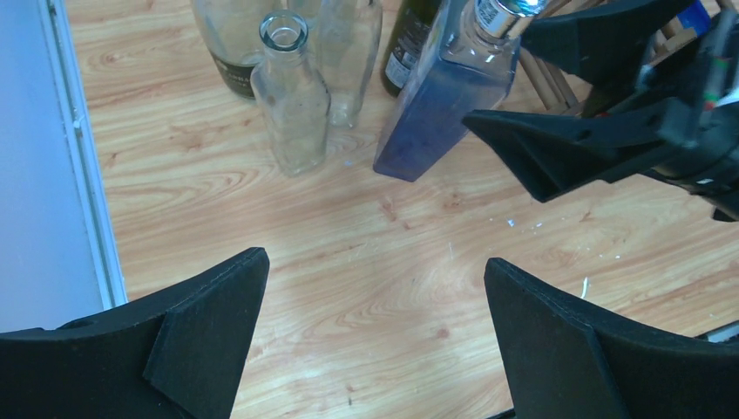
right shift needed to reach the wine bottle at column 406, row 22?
Yes
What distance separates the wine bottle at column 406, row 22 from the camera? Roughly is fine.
About 38cm
